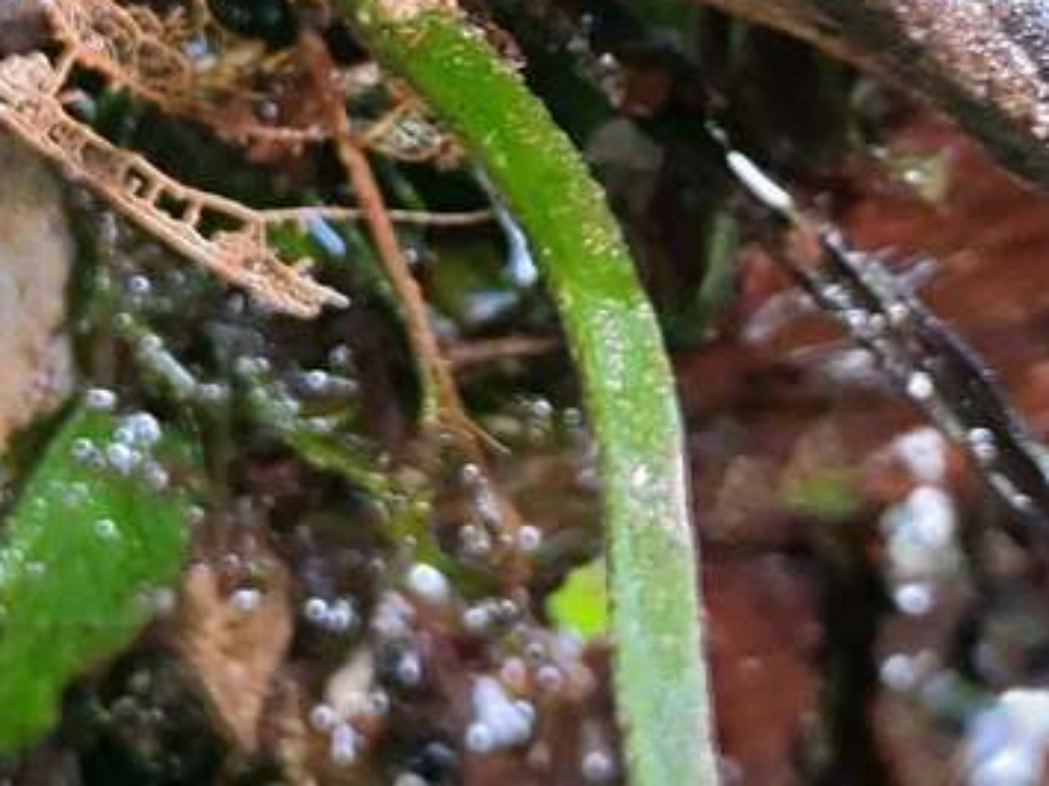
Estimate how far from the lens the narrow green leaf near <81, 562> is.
19.6 cm.
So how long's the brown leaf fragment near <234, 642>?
1.2 cm.
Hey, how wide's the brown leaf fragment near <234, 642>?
0.7 cm.
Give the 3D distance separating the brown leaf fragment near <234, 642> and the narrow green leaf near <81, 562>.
1.1 cm.
